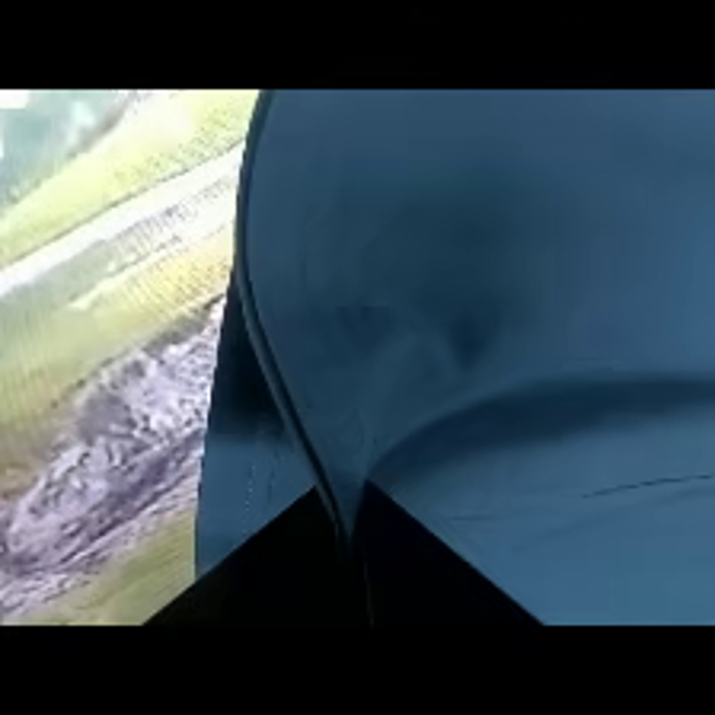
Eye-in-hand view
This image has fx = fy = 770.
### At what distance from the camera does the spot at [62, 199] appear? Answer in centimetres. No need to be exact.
16 centimetres.

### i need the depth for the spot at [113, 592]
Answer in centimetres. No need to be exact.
23 centimetres.

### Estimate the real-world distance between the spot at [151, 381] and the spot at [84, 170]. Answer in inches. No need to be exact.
2 inches.

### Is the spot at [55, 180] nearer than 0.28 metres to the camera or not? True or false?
True.

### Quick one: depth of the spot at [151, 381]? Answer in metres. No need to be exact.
0.19 metres.

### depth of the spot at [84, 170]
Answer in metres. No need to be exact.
0.16 metres.

